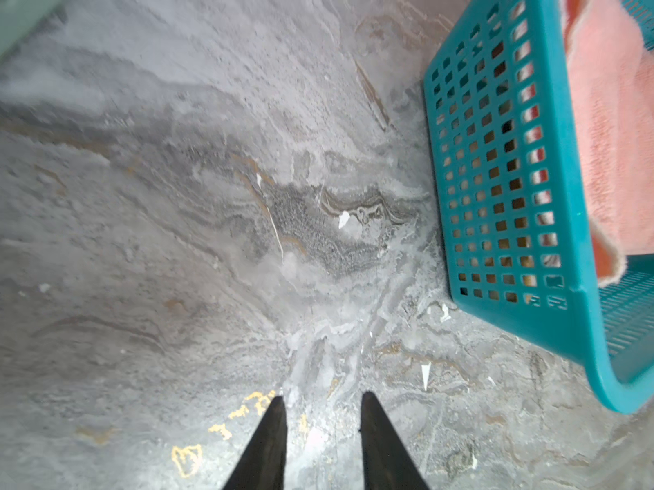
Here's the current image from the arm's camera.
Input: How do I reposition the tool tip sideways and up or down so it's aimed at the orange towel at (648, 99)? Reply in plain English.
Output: Needs 29.2 centimeters to the right and 9.2 centimeters up to point at the orange towel at (648, 99).
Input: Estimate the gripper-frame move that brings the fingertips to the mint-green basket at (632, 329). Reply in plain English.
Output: The hand-frame displacement from the fingertips to the mint-green basket at (632, 329) is 22.9 centimeters to the right, 4.9 centimeters down and 9.2 centimeters forward.
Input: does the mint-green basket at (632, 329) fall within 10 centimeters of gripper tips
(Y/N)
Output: N.
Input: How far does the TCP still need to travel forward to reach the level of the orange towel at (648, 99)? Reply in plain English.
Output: About 21.0 centimeters, forward only.
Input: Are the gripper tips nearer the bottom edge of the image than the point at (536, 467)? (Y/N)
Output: N.
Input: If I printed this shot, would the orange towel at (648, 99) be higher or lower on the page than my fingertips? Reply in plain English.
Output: In the shot, the orange towel at (648, 99) appears higher than the fingertips.
